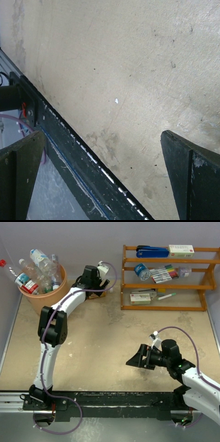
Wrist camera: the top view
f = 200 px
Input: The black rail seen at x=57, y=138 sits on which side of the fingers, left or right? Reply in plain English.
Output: Going by the photo, left.
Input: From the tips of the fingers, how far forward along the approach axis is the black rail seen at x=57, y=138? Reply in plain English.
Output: 0.122 metres or so.
